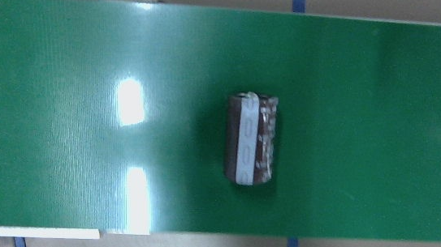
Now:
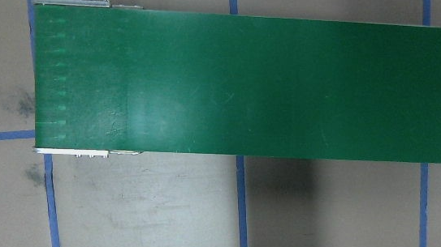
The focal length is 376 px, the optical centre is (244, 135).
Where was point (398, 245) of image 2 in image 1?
out of view
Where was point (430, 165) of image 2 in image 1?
out of view
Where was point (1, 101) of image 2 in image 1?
out of view
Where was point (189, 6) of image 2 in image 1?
out of view
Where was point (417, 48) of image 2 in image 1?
out of view
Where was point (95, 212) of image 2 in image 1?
out of view
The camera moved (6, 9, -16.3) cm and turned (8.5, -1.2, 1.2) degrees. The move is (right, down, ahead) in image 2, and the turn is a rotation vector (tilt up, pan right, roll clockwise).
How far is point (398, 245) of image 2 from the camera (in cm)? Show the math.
Match in image 1: out of view, so can't triangulate
Estimated depth ~ 50.8 cm
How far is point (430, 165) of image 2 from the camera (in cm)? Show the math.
Match in image 1: out of view, so can't triangulate
Estimated depth ~ 49.8 cm
